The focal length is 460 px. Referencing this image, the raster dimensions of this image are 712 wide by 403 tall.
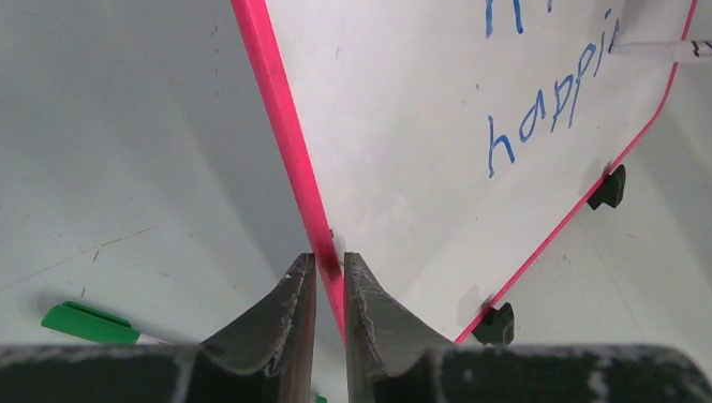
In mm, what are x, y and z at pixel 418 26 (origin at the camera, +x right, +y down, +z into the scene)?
(19, -53, 142)

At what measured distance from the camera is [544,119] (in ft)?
0.760

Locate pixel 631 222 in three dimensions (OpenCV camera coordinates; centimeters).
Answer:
(21.8, 1.7, 37.5)

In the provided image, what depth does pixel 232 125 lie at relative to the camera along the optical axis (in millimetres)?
295

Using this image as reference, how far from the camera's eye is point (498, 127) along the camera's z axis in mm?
201

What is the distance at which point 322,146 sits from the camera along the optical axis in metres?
0.132

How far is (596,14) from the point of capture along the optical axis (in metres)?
0.230

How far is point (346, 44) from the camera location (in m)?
0.125

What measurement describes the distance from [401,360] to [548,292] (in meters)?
0.286

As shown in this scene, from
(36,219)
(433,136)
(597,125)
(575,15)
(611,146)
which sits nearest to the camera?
(433,136)

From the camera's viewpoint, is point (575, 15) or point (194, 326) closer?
point (575, 15)

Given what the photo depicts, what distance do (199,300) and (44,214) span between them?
0.314 feet

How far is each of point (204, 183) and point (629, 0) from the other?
0.258m

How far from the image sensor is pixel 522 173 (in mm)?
238

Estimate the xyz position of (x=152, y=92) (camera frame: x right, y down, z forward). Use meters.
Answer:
(-0.128, -0.068, 0.283)

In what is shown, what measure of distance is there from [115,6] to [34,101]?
0.272ft

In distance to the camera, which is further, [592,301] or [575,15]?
[592,301]

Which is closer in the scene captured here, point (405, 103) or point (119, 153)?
point (405, 103)

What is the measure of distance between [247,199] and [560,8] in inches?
7.61

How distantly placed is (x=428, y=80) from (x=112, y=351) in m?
0.139

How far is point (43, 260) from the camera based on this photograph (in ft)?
0.770

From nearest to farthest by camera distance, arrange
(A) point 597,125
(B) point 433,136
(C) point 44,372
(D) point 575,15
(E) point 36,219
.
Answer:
(C) point 44,372 → (B) point 433,136 → (D) point 575,15 → (E) point 36,219 → (A) point 597,125

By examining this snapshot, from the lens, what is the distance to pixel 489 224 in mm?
233
